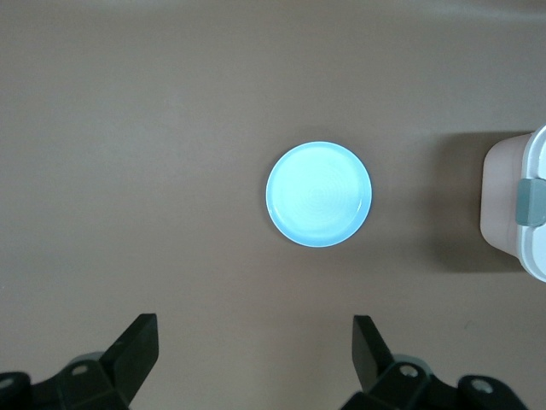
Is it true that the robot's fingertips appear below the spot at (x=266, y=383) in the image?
no
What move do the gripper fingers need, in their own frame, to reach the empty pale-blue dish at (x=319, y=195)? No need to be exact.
right: 0.09 m / up: 0.05 m / forward: 0.44 m
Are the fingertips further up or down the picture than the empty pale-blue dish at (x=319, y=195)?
down
